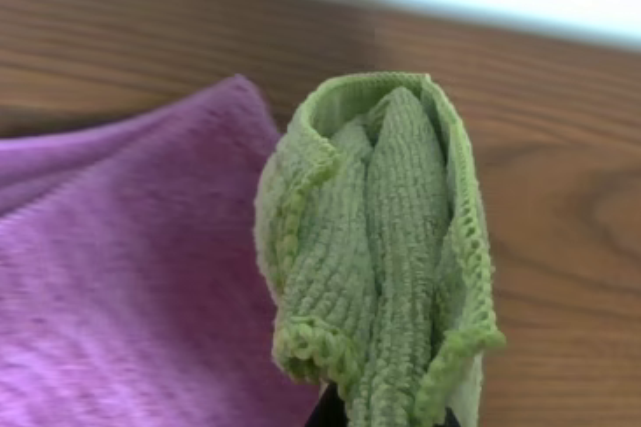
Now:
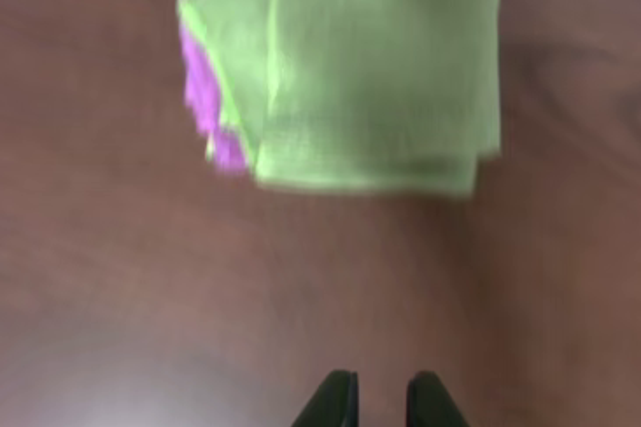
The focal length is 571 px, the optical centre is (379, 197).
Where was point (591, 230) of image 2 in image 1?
[589, 399]
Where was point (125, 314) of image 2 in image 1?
out of view
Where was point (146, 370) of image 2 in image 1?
out of view
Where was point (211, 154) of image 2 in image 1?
out of view
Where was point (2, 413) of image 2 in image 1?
out of view
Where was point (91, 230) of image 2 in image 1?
out of view
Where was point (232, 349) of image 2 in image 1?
out of view
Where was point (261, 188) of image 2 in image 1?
out of view
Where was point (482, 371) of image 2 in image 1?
out of view
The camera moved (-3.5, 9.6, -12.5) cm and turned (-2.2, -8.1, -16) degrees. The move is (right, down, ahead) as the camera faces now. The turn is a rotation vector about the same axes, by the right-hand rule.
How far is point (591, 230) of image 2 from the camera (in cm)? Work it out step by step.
In image 1: (589, 399)
Lens distortion: small
Without the rotation = (589, 399) rotated by (2.2, 8.1, 16) degrees = (616, 449)
Shift in y = 449 - 230 = 219 px
Pixels from centre = 449 - 197 = 252 px
Depth = (focal length · move down - pixels from centre · move ahead) / shift = (571 · 9.6 - 252 · (-12.5)) / 219 = (5481.6 - (-3150)) / 219 = 8631.6 / 219 = 39.4 cm
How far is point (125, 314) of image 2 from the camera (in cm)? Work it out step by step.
In image 1: out of view, so can't triangulate
Depth by eye ≈ 32.6 cm
